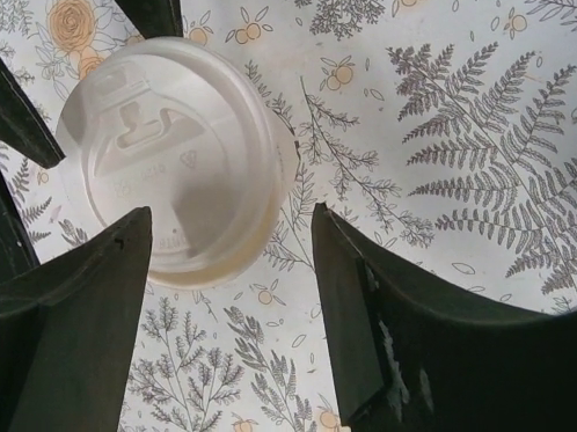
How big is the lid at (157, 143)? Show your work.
Physical span ≈ 8.1 cm
Endpoints: (97, 70), (241, 244)
Apparent span = √((241 − 97)² + (244 − 70)²) = 226 px
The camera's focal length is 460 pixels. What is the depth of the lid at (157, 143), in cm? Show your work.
Depth = focal length × physical span / apparent span = 460 × 8.1 / 226 = 16.5 cm
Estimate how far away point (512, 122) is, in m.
0.24
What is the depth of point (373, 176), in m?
0.27
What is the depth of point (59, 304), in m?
0.07
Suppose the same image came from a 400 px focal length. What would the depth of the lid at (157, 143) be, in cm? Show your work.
Depth = focal length × physical span / apparent span = 400 × 8.1 / 226 = 14.3 cm
